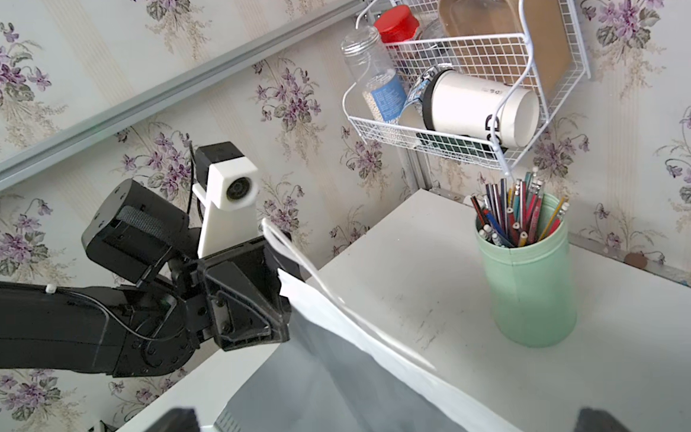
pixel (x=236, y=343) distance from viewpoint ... 0.324 meters.
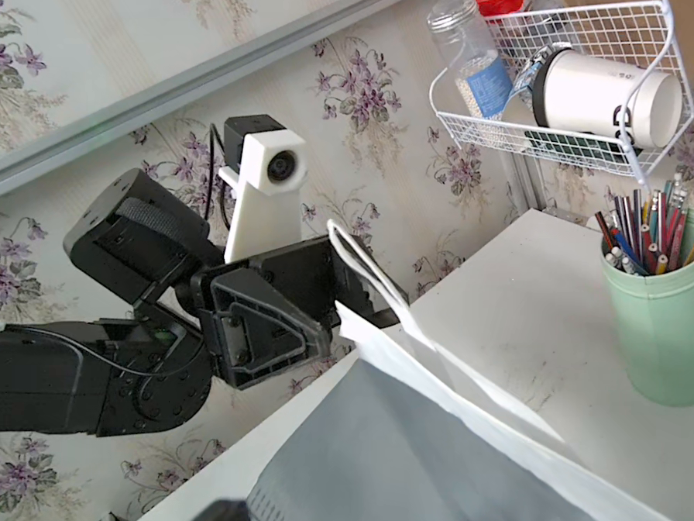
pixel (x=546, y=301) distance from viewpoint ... 0.656 meters.
